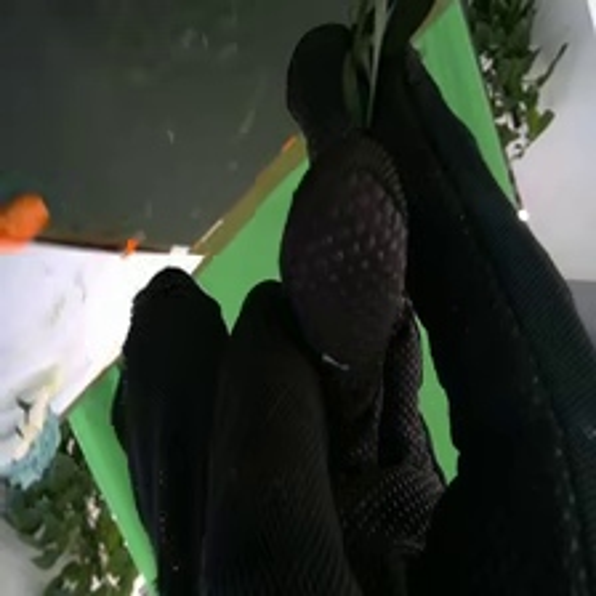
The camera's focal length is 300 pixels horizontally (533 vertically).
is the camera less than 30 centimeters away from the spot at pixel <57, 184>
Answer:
yes
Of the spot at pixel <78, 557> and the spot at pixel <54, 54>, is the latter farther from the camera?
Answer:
no
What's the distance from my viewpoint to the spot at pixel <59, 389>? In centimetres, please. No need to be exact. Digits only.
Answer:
31
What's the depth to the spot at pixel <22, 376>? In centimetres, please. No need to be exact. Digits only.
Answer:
22
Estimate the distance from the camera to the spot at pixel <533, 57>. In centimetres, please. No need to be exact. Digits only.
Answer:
237
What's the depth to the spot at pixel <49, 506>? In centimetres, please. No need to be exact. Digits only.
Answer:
243
